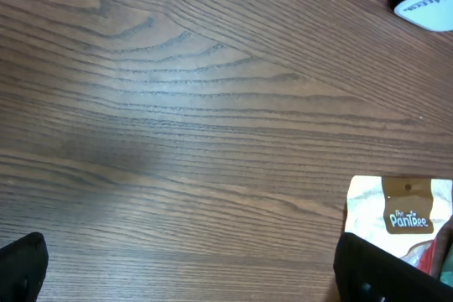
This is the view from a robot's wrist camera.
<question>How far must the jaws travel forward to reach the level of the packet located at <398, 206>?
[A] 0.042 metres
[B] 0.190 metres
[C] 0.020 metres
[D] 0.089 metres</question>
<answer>B</answer>
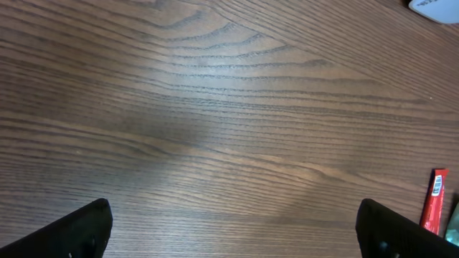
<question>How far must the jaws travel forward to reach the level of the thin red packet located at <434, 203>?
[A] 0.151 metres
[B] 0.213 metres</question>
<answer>B</answer>
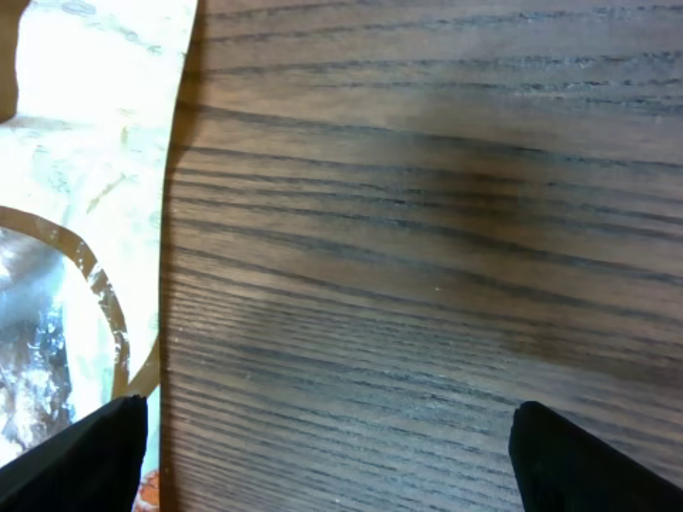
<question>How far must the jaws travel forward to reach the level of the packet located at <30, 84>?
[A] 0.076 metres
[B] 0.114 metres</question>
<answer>A</answer>
